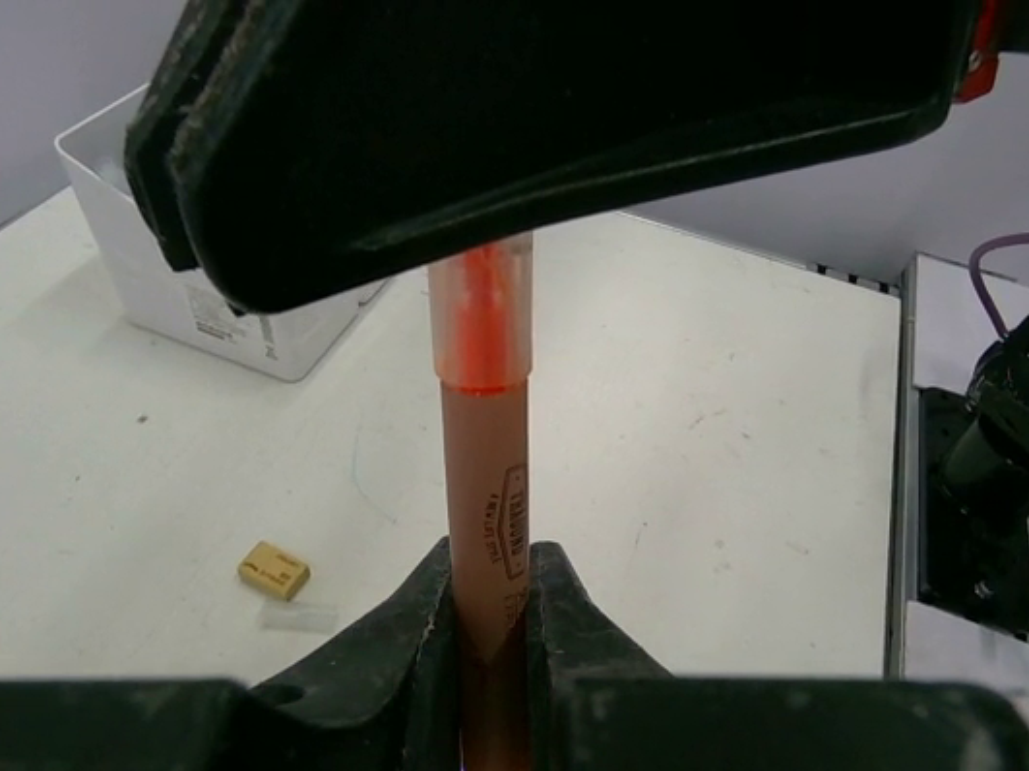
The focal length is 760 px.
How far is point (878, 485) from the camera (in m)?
0.528
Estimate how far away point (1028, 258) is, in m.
0.684
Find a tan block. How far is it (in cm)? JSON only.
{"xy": [274, 568], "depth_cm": 41.8}
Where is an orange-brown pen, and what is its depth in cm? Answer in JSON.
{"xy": [487, 475], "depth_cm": 9.6}
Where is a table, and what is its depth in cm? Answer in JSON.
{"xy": [739, 446], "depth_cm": 53.5}
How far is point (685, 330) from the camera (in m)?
0.608
